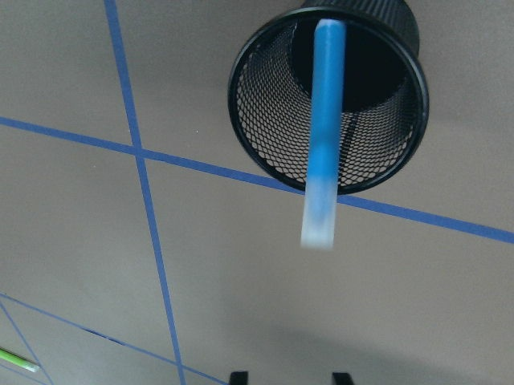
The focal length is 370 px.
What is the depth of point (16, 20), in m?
0.317
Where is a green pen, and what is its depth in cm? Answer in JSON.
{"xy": [8, 356], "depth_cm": 90.3}
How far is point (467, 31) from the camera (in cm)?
21.2
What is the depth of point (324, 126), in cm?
17.2
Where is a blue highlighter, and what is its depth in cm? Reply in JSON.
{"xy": [318, 226], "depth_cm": 17.2}
